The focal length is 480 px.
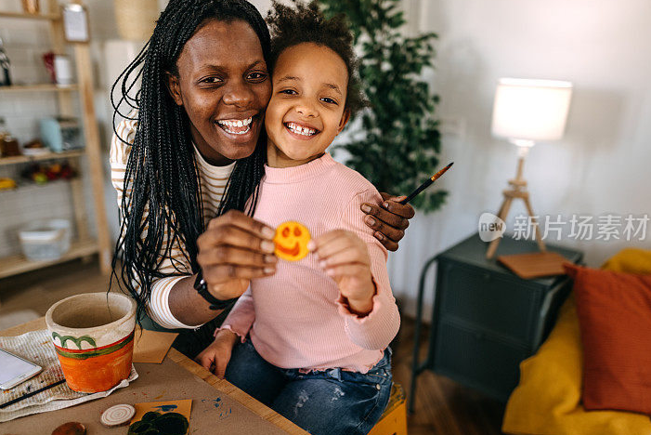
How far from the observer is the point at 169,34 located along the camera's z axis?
92 cm

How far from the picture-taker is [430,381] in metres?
2.24

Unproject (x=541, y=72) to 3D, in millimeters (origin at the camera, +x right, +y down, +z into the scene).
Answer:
(912, -609, 2059)

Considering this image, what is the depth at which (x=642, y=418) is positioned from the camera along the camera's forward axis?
1.37 meters

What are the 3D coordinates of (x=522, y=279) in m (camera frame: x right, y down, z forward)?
(0.71, 0.22, 1.75)

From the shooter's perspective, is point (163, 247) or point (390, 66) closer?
point (163, 247)

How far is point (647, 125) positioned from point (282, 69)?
160cm

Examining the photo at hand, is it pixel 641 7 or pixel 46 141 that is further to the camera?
pixel 46 141

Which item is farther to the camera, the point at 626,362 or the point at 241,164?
the point at 626,362

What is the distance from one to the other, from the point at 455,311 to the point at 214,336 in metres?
1.17

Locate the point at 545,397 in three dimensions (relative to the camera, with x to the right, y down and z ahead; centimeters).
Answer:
(68, 56, 149)

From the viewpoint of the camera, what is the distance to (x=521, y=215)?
2221 millimetres

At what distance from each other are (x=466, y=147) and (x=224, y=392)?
73.4 inches

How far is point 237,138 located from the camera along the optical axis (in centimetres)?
95

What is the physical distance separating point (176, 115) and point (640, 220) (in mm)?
1863

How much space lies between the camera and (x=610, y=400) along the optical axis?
1400 mm

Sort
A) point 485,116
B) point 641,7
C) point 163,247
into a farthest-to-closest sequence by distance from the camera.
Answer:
1. point 485,116
2. point 641,7
3. point 163,247

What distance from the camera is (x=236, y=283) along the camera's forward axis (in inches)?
30.2

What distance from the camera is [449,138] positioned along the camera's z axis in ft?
7.77

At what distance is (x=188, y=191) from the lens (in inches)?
40.1

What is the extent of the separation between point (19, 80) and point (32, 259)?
1130 mm

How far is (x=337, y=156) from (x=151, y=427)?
223 centimetres

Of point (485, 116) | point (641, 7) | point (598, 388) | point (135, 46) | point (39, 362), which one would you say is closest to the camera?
point (39, 362)
